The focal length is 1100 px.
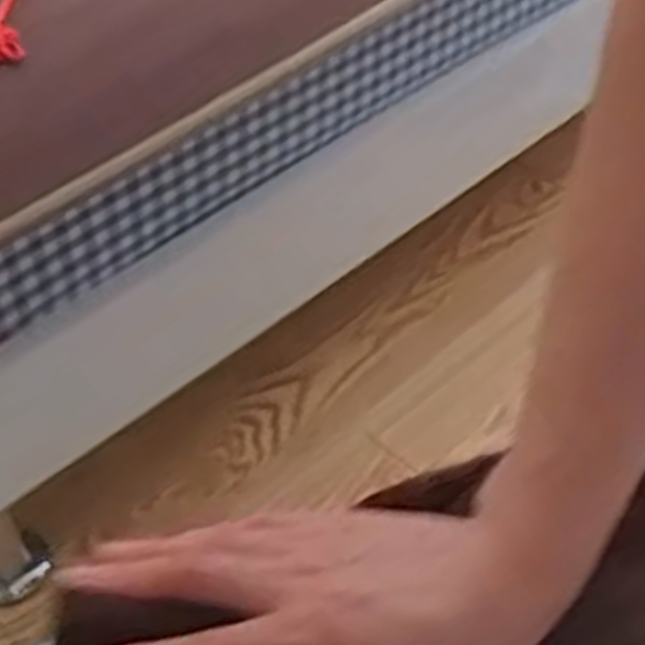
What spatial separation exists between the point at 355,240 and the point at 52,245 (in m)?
0.329

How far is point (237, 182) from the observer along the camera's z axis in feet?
2.878

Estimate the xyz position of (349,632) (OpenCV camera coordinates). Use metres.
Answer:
(0.010, 0.113, 0.400)

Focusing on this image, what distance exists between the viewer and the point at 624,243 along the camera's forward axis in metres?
0.381

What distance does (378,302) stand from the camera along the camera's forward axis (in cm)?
122.5

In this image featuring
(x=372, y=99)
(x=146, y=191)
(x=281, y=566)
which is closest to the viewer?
(x=281, y=566)

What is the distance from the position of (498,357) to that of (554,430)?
0.755 metres

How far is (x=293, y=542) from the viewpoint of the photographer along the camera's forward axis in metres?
0.432

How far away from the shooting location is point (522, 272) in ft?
4.062

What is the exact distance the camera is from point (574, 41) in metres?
1.120

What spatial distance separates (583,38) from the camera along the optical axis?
1126mm

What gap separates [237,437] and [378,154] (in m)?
0.315

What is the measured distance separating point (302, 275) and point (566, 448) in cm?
59.4

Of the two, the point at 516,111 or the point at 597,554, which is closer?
the point at 597,554

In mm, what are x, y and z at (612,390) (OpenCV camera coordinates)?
(105, 25, 399)

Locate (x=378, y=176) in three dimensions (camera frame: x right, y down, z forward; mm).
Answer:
(51, -130, 999)

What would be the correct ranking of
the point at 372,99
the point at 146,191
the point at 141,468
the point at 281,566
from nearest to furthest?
the point at 281,566 → the point at 146,191 → the point at 372,99 → the point at 141,468

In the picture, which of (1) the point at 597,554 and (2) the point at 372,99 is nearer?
(1) the point at 597,554

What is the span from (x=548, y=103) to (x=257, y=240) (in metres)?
0.384

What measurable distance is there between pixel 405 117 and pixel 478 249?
1.054 ft

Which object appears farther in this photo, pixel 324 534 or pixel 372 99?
pixel 372 99

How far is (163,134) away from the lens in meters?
0.725

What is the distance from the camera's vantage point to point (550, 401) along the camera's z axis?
1.325ft
